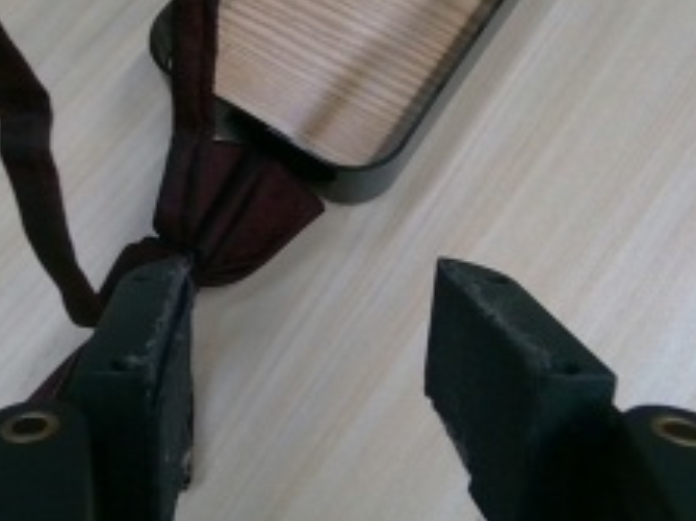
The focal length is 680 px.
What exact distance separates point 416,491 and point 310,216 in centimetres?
9.6

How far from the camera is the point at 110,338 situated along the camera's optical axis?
0.08 m

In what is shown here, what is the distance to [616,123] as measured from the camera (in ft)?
0.86

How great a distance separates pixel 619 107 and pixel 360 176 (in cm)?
10.7

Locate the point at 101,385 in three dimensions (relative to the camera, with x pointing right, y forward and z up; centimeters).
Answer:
(-2.7, 7.1, -1.4)

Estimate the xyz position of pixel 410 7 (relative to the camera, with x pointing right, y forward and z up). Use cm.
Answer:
(2.2, 26.3, 9.5)

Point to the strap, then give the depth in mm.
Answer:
[4,98], 136 mm

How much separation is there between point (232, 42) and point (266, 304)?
10.1cm

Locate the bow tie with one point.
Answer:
(241, 216)

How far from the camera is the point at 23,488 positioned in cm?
5.8

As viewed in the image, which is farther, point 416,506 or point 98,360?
point 416,506

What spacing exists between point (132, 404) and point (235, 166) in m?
0.17

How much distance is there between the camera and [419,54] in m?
0.26

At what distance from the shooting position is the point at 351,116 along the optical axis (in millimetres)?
247

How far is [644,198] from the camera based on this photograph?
0.828 feet

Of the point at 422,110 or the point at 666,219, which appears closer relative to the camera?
the point at 422,110

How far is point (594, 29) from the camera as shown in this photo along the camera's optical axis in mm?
275

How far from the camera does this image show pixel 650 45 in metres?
0.27

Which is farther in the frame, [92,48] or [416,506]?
[92,48]
